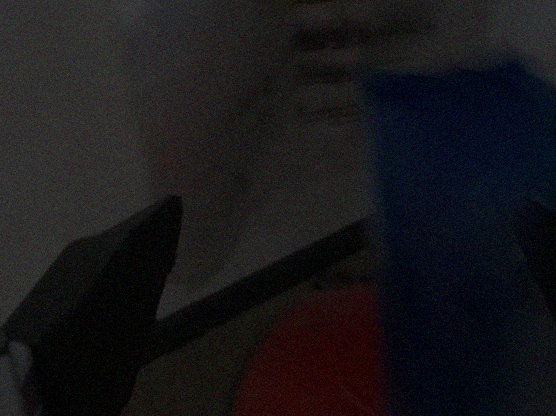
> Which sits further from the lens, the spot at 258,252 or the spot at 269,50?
the spot at 258,252
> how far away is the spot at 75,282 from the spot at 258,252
428 millimeters
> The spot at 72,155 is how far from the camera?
330 millimeters
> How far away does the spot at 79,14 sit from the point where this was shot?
275 millimeters
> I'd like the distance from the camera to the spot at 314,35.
337 millimeters
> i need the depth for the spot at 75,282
87 millimeters
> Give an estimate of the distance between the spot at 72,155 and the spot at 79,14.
87 millimeters
